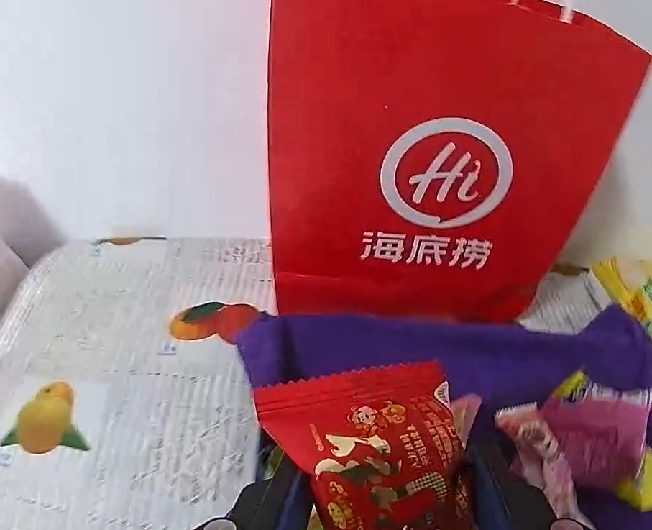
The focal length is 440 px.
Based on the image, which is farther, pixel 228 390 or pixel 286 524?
pixel 228 390

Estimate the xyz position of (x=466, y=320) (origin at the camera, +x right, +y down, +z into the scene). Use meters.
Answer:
(0.122, 0.047, 0.368)

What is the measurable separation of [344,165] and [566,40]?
0.502 ft

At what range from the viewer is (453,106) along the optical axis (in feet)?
0.768

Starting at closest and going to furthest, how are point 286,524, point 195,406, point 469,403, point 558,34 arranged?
point 286,524, point 558,34, point 469,403, point 195,406

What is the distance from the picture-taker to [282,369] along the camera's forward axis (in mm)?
292

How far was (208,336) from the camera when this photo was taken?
0.354 meters

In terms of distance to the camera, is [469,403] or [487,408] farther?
[487,408]

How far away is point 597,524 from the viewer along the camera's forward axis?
221 millimetres

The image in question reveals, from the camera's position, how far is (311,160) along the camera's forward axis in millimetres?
269

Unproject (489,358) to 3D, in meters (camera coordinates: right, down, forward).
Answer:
(0.128, 0.072, 0.323)

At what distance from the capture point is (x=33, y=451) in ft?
0.839

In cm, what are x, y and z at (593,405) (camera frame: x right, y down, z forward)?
(18.5, 9.4, 25.4)

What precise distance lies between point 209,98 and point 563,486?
0.406 meters

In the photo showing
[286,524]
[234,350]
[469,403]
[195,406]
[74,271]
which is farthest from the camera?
[74,271]

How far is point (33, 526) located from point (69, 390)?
0.114 m

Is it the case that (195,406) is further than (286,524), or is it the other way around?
(195,406)

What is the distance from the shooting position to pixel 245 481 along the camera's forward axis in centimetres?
25.6

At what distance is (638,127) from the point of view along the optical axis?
1.145 ft

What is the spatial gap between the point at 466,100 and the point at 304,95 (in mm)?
91

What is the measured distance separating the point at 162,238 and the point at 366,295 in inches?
9.40

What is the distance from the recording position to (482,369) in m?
0.322

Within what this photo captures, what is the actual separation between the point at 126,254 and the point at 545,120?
1.302ft
